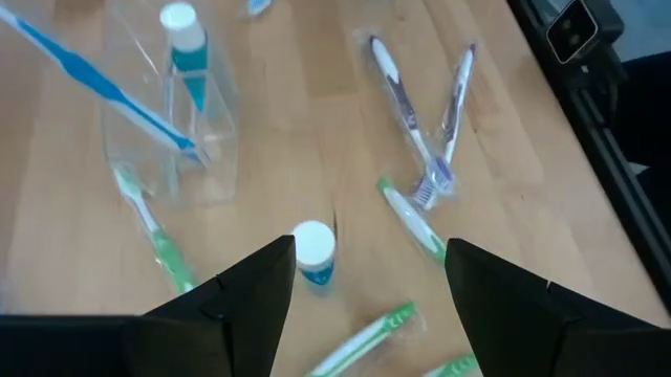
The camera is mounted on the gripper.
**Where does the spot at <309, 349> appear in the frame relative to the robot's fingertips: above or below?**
Below

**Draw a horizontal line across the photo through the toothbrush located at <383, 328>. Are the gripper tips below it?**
No

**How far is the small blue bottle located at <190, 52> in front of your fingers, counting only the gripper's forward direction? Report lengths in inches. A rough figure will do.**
Approx. 6 inches

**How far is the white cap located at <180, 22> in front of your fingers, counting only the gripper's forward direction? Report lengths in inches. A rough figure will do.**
Approx. 5 inches

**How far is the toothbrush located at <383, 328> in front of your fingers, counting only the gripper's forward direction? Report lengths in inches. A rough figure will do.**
Approx. 3 inches

